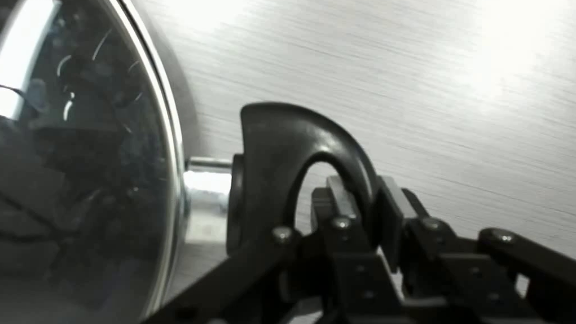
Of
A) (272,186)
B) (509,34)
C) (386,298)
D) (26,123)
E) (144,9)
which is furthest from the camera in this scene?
(509,34)

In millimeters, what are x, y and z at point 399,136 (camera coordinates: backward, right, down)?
(-272, 73, -17)

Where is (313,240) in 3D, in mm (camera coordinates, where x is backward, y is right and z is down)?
(-127, 8, 24)

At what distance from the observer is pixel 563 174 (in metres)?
0.286

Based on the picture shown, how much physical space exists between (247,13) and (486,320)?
0.218m

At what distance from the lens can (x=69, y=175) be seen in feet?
0.740

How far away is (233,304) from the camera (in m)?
0.093

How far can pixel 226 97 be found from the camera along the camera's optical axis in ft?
0.847

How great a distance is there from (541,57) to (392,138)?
0.365 feet

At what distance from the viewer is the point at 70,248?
0.232m

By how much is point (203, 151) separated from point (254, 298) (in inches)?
6.82

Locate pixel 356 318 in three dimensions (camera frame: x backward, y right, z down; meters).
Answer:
(-0.083, 0.014, 0.031)

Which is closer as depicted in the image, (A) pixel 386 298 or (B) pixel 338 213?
(A) pixel 386 298

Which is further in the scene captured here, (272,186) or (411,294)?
(272,186)

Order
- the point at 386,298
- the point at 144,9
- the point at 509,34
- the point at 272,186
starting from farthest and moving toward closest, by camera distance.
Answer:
the point at 509,34
the point at 144,9
the point at 272,186
the point at 386,298

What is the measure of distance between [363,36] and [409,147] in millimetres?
77

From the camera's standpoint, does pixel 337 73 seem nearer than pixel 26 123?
No

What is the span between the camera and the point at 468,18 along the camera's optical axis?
265mm

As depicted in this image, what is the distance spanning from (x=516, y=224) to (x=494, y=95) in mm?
91

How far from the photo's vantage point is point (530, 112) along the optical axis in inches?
10.93

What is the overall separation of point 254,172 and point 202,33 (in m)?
0.131

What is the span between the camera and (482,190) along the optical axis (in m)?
0.282

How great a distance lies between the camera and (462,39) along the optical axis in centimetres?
26.6
